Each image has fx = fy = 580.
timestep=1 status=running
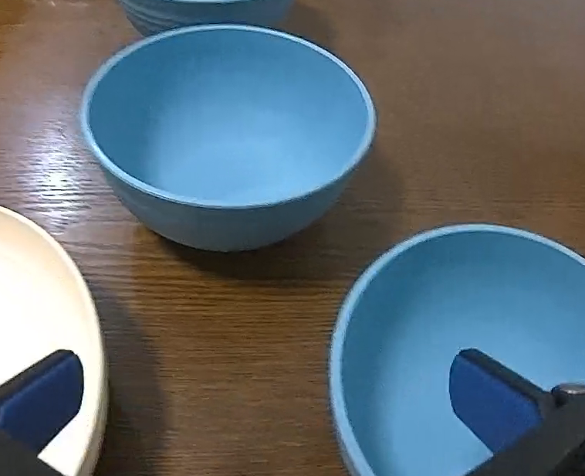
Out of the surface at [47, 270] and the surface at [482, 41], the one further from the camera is the surface at [482, 41].
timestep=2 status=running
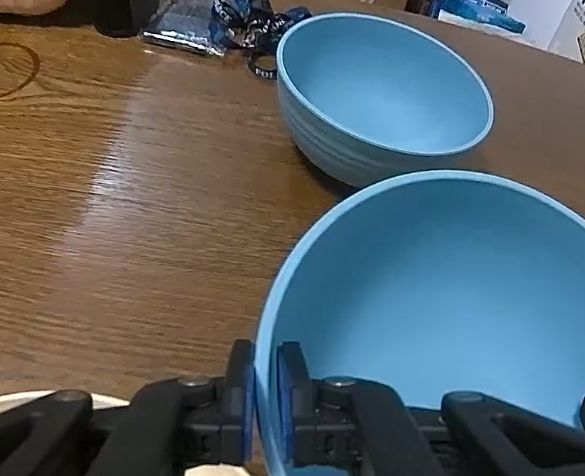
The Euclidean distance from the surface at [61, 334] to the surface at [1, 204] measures 10.2cm.
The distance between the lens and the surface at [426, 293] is 21.3cm.
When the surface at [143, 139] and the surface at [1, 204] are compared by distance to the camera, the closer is the surface at [1, 204].
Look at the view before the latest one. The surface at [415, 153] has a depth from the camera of 38.7cm.
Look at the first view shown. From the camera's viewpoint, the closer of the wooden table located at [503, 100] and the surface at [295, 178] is the surface at [295, 178].
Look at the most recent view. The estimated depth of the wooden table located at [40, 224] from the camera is 32.8cm.
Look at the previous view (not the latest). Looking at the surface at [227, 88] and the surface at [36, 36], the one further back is the surface at [36, 36].
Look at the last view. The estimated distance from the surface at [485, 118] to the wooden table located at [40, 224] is 29.5cm.
